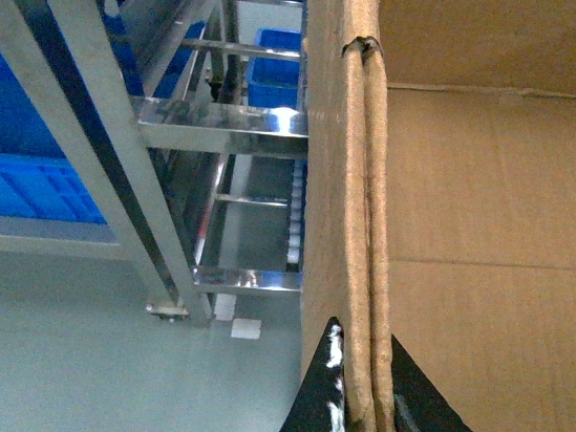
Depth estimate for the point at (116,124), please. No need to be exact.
422 mm
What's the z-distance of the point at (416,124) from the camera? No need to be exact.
312 mm
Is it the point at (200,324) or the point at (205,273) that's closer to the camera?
the point at (205,273)
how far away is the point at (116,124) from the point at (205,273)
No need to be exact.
396 mm
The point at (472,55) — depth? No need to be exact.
285 mm
